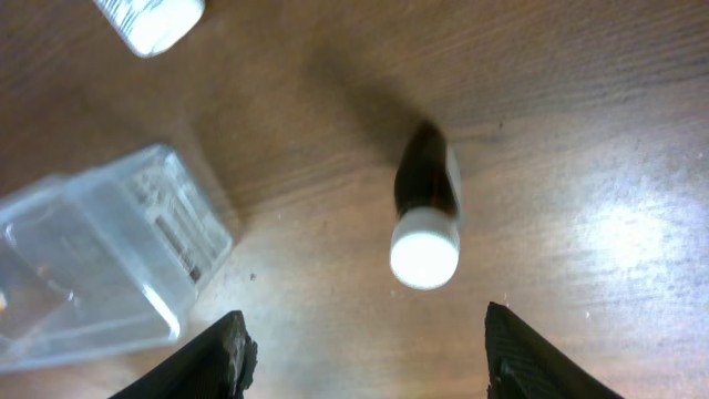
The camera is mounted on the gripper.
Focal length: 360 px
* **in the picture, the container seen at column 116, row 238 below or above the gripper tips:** above
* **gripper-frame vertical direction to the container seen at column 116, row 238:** down
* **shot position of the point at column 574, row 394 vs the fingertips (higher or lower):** lower
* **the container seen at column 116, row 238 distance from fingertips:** 7.5 in
